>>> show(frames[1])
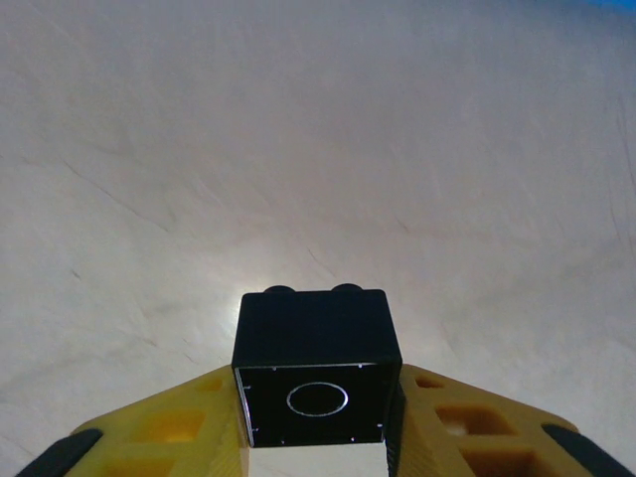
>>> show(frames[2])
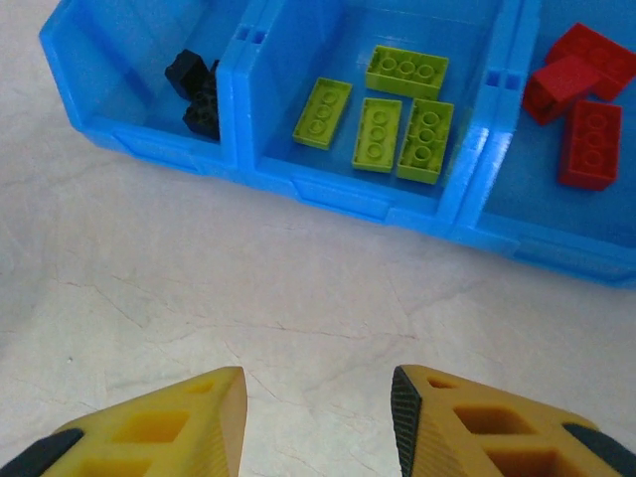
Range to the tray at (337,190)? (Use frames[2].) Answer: The tray at (337,190) is at a depth of 0.268 m.
